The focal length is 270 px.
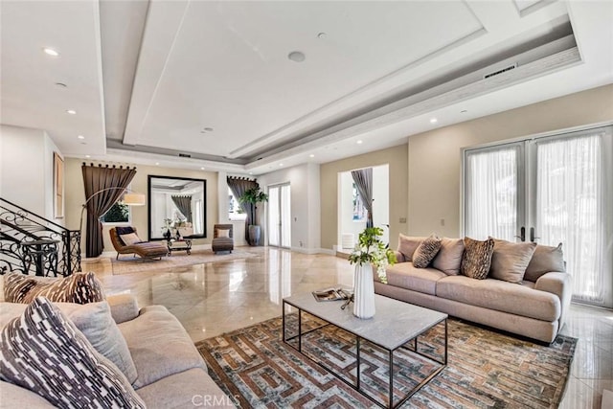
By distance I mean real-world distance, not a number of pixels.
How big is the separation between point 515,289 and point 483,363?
0.93m

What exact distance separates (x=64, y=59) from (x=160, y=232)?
21.4 feet

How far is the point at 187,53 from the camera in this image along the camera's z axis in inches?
115

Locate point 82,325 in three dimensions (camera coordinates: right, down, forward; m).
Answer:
(-0.89, 0.48, 1.06)

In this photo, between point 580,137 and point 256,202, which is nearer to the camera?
point 580,137

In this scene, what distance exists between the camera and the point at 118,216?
7660 millimetres

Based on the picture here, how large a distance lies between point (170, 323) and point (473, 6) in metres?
3.51

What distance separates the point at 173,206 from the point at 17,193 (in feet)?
13.5

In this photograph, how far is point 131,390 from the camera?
38.1 inches

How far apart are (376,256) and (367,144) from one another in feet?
13.6

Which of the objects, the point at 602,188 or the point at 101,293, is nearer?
the point at 101,293

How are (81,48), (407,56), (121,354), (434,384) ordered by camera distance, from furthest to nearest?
(407,56) > (81,48) > (434,384) > (121,354)

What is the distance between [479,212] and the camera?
4.38m

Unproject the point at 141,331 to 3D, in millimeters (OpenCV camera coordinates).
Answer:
(-1088, 839, 1747)

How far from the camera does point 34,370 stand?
74cm

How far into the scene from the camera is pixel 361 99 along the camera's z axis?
161 inches

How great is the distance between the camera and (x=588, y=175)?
3395 mm

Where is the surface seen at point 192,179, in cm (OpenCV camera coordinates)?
(-382, -84, 892)

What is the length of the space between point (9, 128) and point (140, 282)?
3288mm

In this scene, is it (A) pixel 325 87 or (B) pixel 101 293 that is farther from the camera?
(A) pixel 325 87

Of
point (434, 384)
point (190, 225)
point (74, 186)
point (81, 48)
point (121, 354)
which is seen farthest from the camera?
point (190, 225)

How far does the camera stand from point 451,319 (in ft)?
10.3

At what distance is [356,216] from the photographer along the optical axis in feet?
29.8
